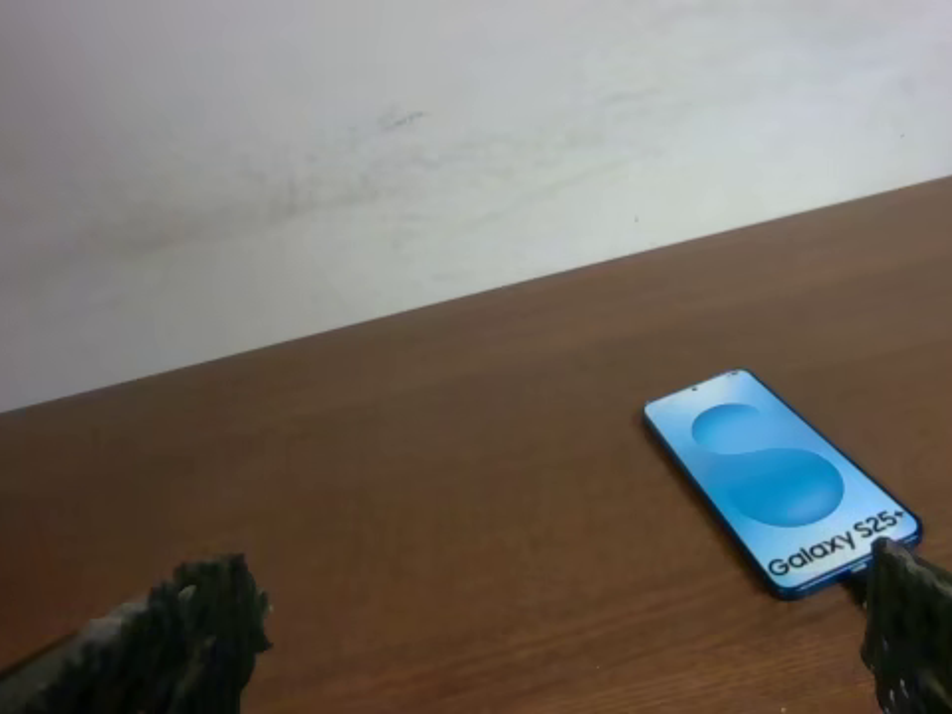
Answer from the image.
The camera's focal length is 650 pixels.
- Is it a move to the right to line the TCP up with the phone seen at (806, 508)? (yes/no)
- Yes
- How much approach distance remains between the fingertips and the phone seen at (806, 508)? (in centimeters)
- 17.4 centimeters
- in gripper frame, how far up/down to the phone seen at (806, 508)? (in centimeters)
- Down by 12.8 centimeters
